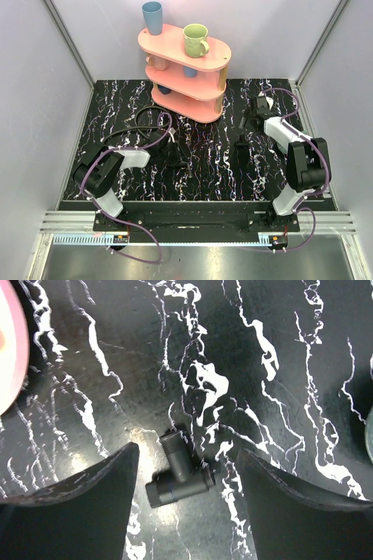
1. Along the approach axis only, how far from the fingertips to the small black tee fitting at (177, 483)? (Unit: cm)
1.0 centimetres
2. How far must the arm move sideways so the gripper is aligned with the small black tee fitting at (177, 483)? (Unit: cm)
left by 0.8 centimetres
